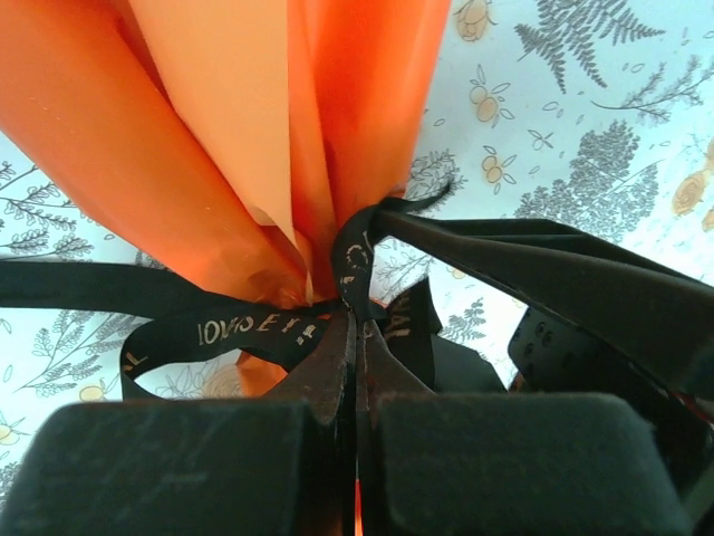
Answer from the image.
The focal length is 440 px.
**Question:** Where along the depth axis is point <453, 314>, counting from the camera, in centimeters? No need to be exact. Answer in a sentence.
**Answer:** Seen from the camera, point <453, 314> lies at a depth of 28cm.

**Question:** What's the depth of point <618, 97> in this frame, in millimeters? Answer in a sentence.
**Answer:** The camera sees point <618, 97> at a depth of 256mm.

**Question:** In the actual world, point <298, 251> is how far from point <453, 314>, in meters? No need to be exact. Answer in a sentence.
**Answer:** The distance separating point <298, 251> and point <453, 314> is roughly 0.15m.

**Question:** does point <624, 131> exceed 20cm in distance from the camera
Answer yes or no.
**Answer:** yes

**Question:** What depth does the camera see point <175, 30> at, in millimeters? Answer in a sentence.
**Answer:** Measured from the camera, point <175, 30> is 114mm away.

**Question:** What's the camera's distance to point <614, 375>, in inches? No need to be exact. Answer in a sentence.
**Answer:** Point <614, 375> is at a depth of 5in.

